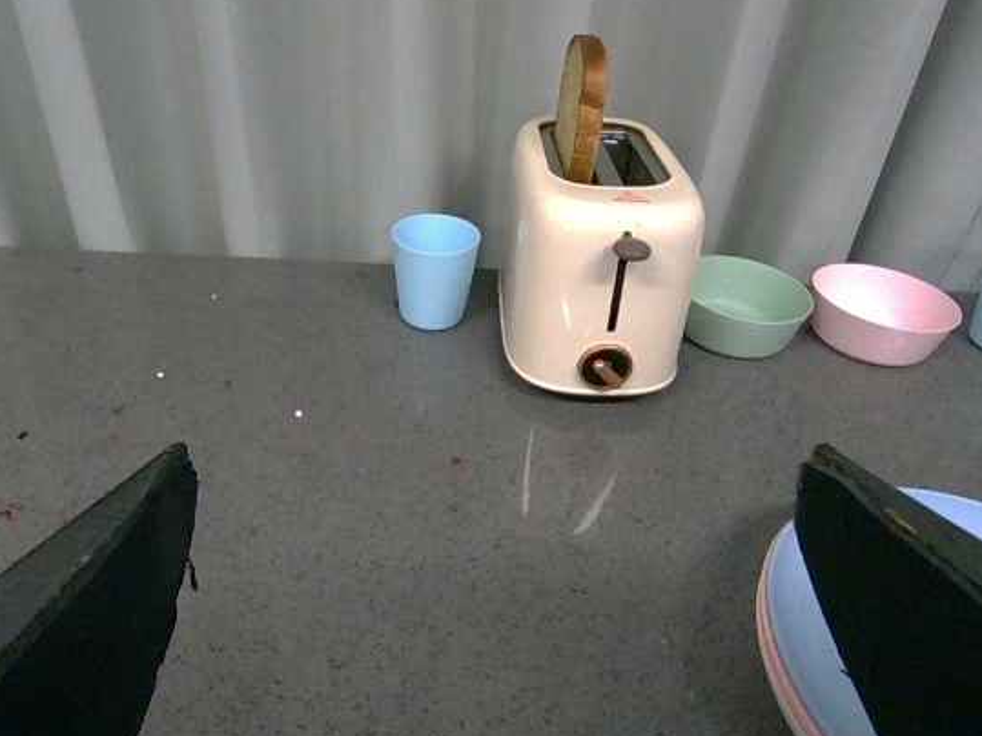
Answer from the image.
| measured fingertip distance to the light blue plate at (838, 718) | 33.8 cm |
